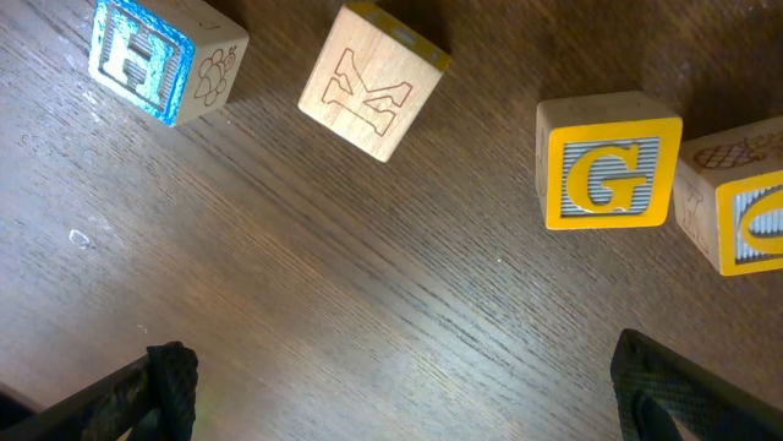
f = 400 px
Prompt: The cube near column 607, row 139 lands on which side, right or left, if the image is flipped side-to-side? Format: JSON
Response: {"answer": "left"}

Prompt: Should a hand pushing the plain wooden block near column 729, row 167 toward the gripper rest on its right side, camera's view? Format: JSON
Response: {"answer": "yes"}

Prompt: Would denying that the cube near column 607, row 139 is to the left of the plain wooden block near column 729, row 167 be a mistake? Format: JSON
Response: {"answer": "yes"}

